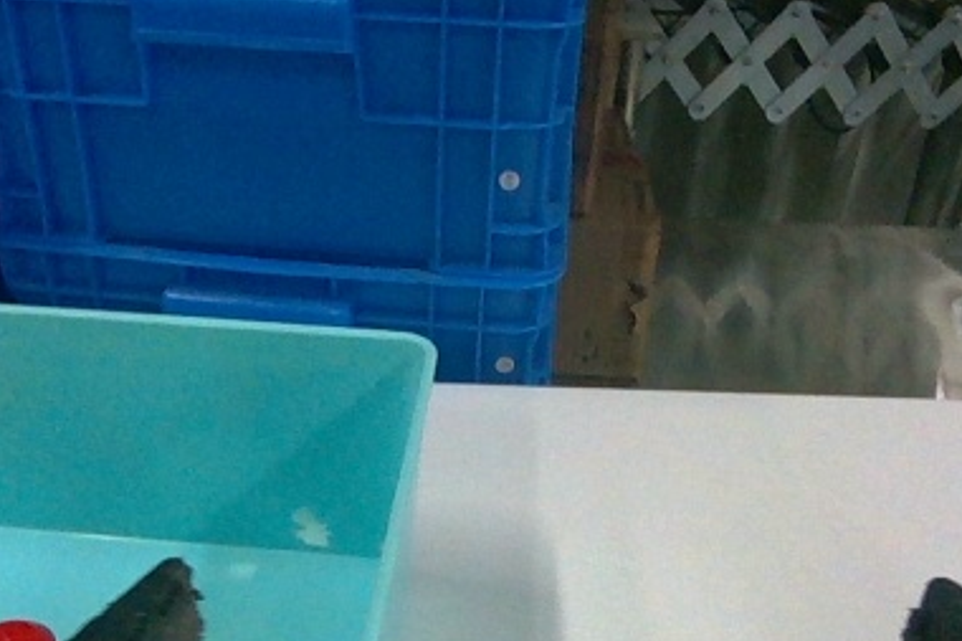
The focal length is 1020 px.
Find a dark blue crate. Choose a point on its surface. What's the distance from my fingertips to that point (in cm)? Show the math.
Where the fingertips would meet: at (546, 598), depth ≈ 10.1 cm
Dark blue crate: at (487, 323), depth ≈ 55.1 cm
Forward = object depth − fingertip depth = 55.1 − 10.1 = 45.0 cm
Right of the fingertips ≈ 0.8 cm
Down from the fingertips ≈ -4.8 cm
Straight-line distance = √(forward² + right² + down²) = √(45.0² + 0.8² + (-4.8)²) = 45.3 cm
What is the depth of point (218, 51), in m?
0.491
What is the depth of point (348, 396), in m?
0.373
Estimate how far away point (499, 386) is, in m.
0.545
